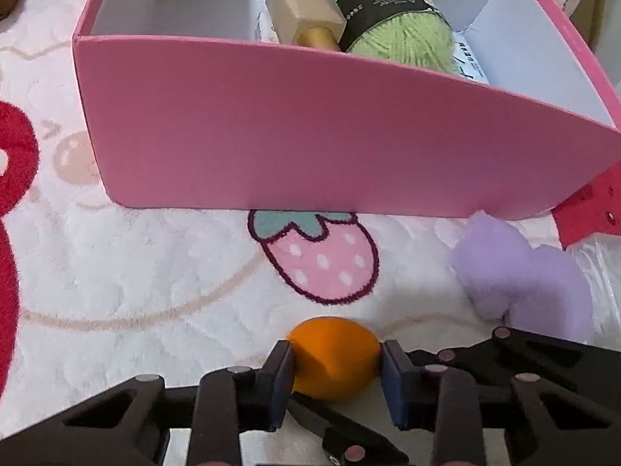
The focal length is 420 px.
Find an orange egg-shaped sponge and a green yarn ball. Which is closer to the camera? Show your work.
Orange egg-shaped sponge: at (334, 363), depth ≈ 15.5 cm
Green yarn ball: at (394, 21), depth ≈ 23.0 cm
Depths: 15.5 < 23.0
Closer to the camera: orange egg-shaped sponge
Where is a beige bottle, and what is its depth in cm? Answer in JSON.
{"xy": [304, 16], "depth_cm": 22.3}
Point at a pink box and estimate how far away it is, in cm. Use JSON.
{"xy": [329, 153], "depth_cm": 18.4}
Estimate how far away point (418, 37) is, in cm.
23.3
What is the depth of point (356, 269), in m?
0.225
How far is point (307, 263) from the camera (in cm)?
21.8
